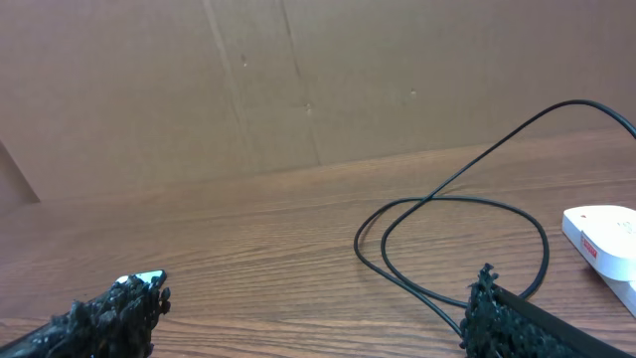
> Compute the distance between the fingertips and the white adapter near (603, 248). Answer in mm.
276 mm.
